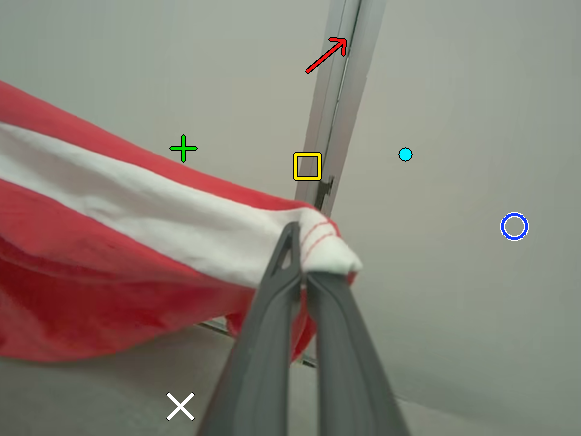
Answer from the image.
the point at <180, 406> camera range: 276 mm
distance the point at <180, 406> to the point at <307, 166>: 346 mm
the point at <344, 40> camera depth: 385 mm
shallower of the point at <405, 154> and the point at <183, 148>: the point at <405, 154>
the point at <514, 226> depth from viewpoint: 408 mm
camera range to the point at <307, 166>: 471 mm
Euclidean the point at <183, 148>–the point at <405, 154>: 366 mm
